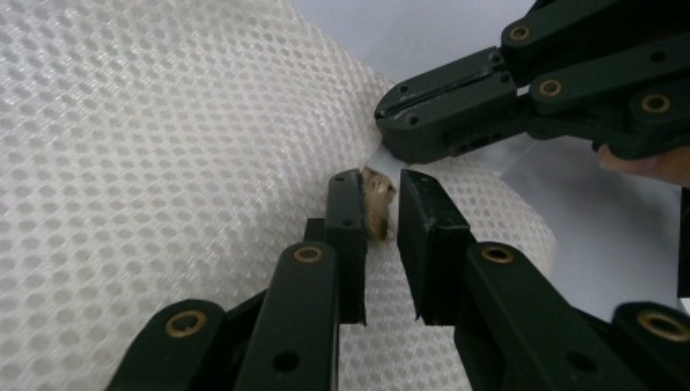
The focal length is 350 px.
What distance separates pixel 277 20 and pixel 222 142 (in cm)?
4.8

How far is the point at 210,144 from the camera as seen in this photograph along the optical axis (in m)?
0.10

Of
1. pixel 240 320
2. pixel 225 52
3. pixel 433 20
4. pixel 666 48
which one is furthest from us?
pixel 433 20

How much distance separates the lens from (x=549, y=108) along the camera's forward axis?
9.4cm

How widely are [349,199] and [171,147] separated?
0.05 m

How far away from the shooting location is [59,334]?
0.08 meters

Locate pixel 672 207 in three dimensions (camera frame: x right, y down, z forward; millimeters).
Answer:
(193, 8, 204)

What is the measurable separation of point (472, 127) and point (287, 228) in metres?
0.06

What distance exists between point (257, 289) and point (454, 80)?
84 mm

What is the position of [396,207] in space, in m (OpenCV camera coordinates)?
(0.016, 0.004, 0.109)

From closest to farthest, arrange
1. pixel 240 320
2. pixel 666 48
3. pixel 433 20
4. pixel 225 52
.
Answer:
1. pixel 240 320
2. pixel 666 48
3. pixel 225 52
4. pixel 433 20

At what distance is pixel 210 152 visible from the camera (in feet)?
0.33

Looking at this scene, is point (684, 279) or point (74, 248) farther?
point (684, 279)

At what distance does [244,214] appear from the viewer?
0.10 metres

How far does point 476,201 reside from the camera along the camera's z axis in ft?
0.40

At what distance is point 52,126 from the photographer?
0.09 metres

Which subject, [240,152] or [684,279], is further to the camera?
[684,279]

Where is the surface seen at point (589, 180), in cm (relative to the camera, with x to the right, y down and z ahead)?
(12.5, -0.7, 17.7)

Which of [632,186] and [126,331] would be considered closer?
[126,331]

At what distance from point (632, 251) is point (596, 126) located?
4.73 inches

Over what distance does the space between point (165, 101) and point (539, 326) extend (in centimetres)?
10.4

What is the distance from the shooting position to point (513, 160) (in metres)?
0.16

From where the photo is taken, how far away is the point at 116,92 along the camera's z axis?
0.314 ft
